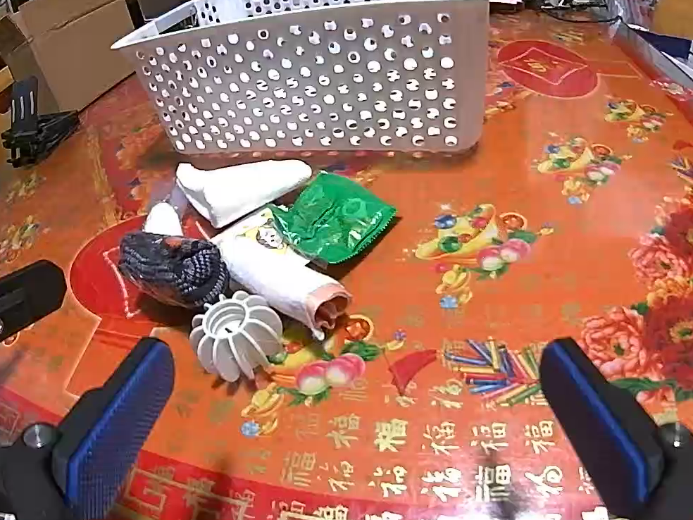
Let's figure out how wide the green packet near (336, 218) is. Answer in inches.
2.5 in or so.
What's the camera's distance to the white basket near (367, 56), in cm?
Around 26.0 cm.
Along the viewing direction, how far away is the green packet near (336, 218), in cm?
It's roughly 26.5 cm from the lens.
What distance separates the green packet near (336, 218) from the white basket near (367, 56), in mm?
Roughly 104 mm.
